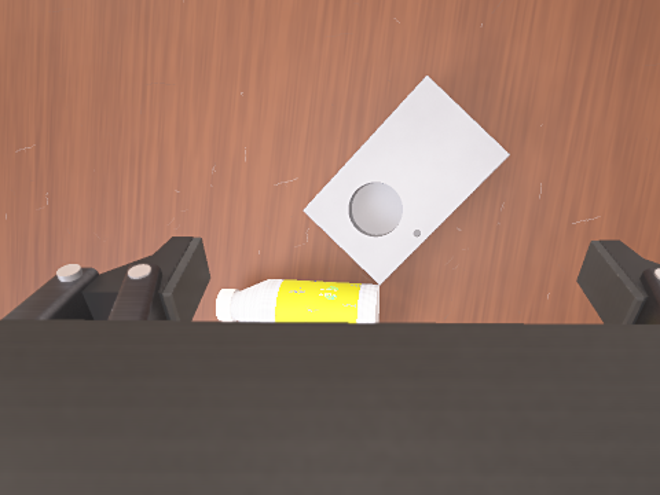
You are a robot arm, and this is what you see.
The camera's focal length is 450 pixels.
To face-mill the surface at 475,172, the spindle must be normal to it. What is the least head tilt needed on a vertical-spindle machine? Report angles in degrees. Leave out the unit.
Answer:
0
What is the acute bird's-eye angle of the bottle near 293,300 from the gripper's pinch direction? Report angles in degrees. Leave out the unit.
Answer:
1
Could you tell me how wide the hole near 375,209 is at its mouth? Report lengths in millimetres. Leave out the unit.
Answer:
45
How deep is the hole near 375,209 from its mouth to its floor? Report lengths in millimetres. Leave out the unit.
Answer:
21
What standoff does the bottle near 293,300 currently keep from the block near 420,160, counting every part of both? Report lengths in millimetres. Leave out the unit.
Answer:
6
